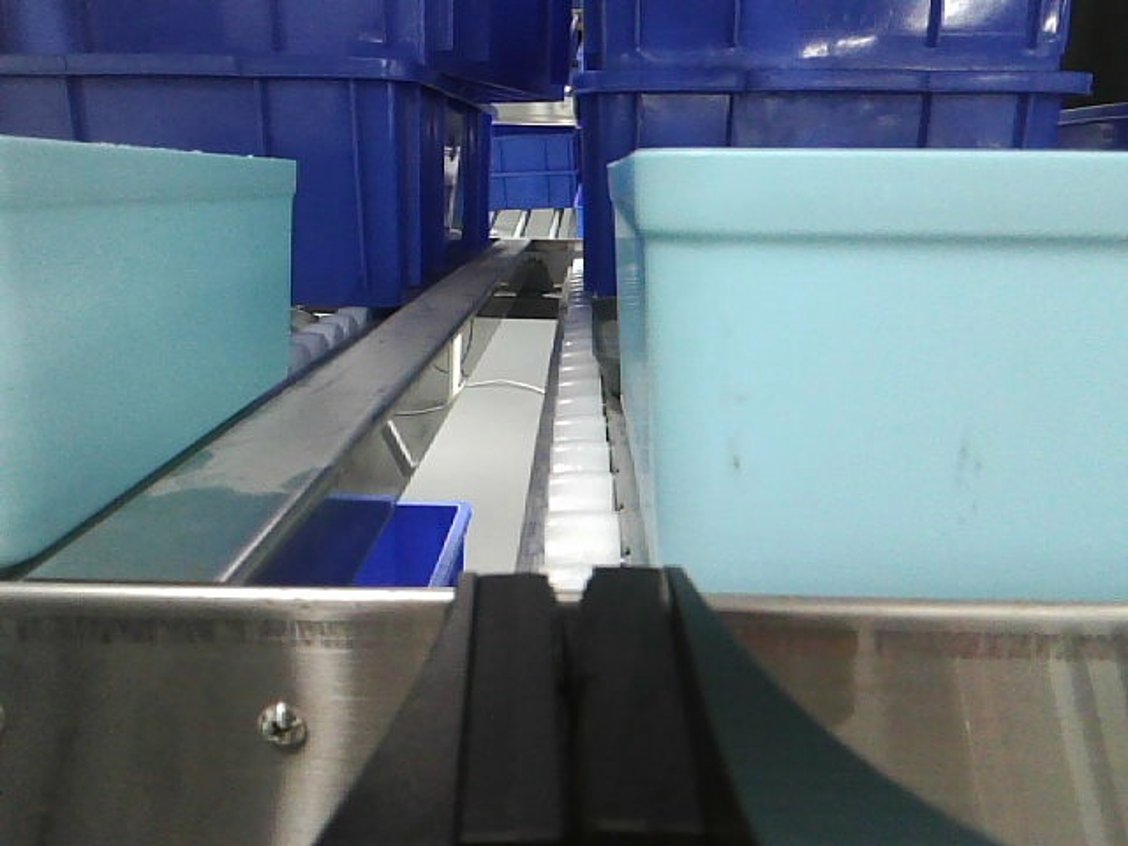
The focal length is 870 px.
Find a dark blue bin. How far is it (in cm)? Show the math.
Position in the image: (702, 34)
Opposite edges: (584, 35), (1067, 35)
Apparent size = 1067 - 584 = 483 px
Physical size ≈ 33.8 cm
Depth = focal length × physical size / apparent size = 870 × 33.8 / 483 = 60.9 cm
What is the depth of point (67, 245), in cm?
26.0
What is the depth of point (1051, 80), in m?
0.60
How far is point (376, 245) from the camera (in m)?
0.62
